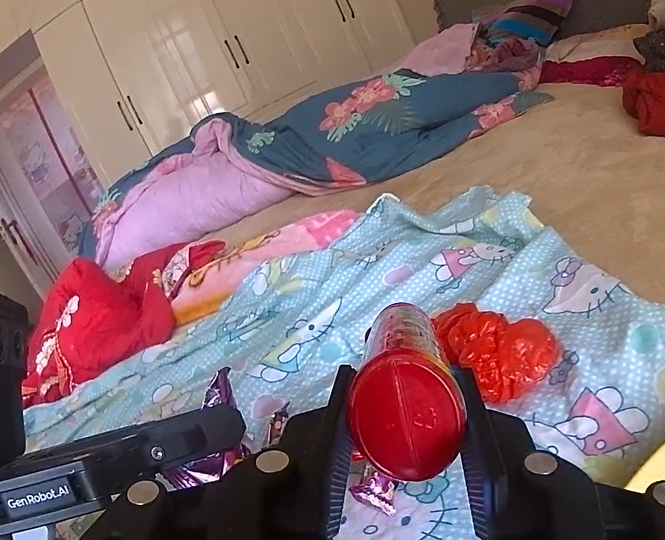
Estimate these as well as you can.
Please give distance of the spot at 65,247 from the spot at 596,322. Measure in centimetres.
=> 405 cm
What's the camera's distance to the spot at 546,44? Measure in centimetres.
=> 124 cm
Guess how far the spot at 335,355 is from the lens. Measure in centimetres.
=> 44 cm
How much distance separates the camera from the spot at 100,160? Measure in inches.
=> 99 in
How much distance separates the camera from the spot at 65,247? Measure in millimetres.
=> 3345 mm
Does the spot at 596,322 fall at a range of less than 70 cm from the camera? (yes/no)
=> yes
